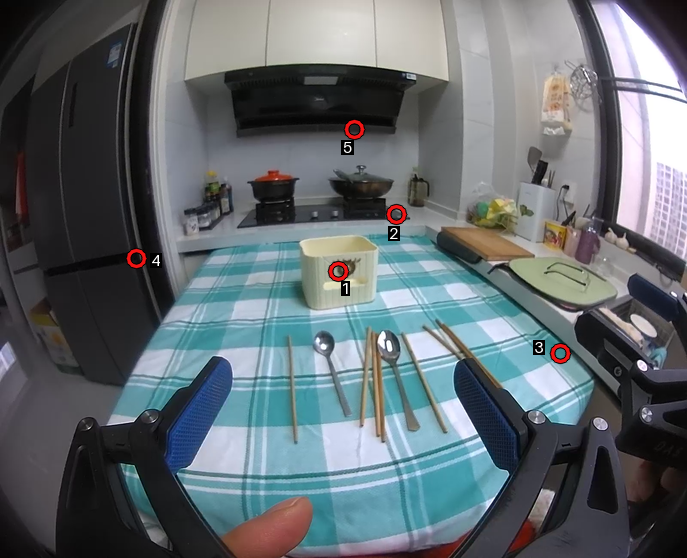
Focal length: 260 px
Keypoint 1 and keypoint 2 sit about 74.6 cm from each other.
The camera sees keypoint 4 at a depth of 82.1 cm.
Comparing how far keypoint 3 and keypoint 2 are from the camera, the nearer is keypoint 3.
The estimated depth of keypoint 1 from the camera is 54.3 cm.
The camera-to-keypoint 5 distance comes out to 132.5 cm.
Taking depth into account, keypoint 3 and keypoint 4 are 135.2 cm apart.
